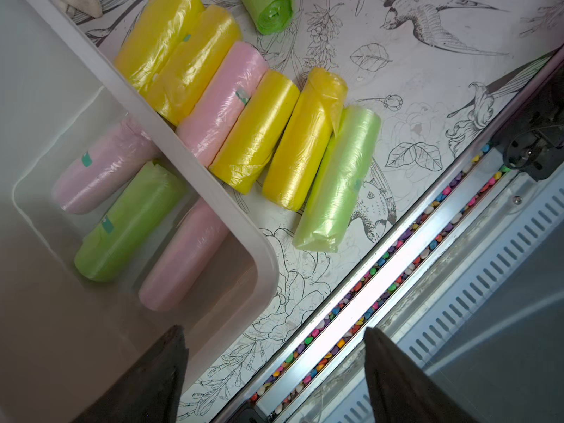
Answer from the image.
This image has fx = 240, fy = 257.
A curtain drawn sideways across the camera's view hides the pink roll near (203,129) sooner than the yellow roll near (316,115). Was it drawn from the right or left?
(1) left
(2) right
1
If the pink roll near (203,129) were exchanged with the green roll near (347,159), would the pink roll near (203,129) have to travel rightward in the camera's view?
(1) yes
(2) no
1
